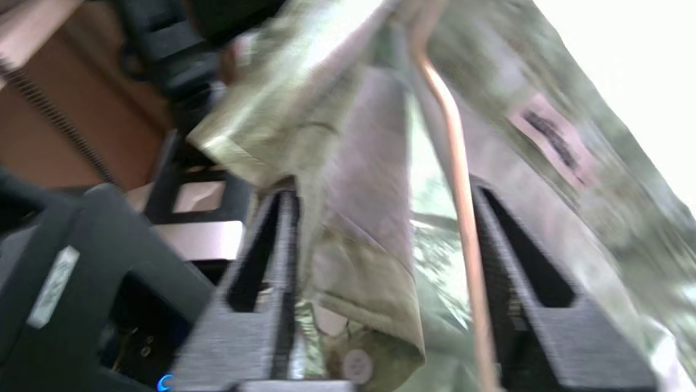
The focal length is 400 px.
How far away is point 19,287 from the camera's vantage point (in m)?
0.195

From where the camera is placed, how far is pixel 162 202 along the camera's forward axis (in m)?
0.559

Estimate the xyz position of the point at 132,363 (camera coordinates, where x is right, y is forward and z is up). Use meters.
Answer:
(-0.232, 0.424, -0.179)

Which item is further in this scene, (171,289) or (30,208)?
(171,289)

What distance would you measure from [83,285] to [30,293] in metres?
0.033

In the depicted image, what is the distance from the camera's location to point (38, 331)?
0.200 meters

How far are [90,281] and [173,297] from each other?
9.0cm

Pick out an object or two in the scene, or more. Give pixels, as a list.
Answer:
- shirt button [355,364]
- white neck label [548,136]

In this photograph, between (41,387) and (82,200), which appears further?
(82,200)

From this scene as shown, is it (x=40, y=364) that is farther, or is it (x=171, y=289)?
(x=171, y=289)

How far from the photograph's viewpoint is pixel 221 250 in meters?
0.474

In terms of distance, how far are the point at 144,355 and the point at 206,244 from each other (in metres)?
0.136

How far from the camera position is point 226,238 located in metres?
0.484

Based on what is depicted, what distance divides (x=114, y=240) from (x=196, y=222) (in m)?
0.256

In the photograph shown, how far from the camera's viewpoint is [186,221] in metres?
0.525

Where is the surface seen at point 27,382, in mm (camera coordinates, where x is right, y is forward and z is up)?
(-157, 192, -91)

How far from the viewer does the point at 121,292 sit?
283mm

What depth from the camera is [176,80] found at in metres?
0.500
